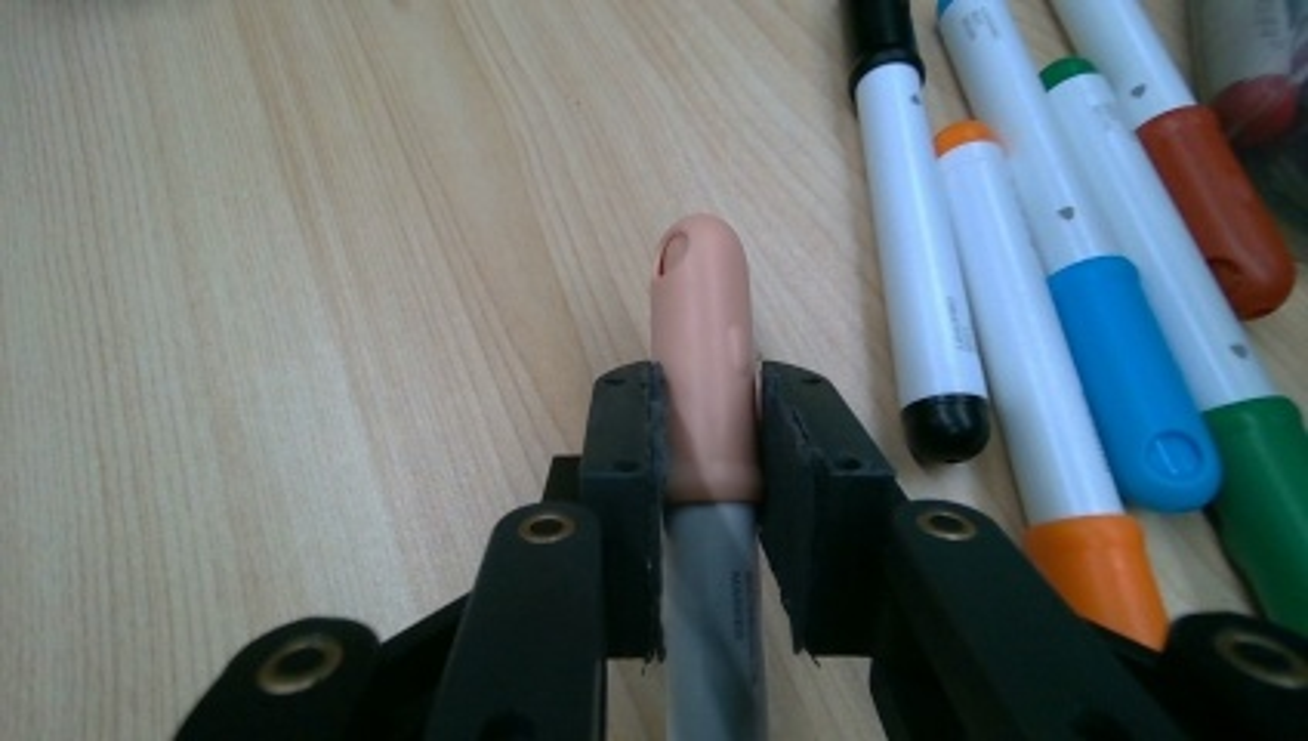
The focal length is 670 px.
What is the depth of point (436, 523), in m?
0.122
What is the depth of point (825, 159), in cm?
15.9
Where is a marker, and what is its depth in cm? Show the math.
Pixel: (933, 344)
Endpoints: (876, 235), (949, 224)
Apparent span = sqrt((949 - 876)^2 + (235 - 224)^2) = 74 px
Actual span ≈ 1.4 cm
Distance from the camera = focal length * actual span / apparent span = 670 * 1.4 / 74 = 12.7 cm
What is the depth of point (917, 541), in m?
0.065
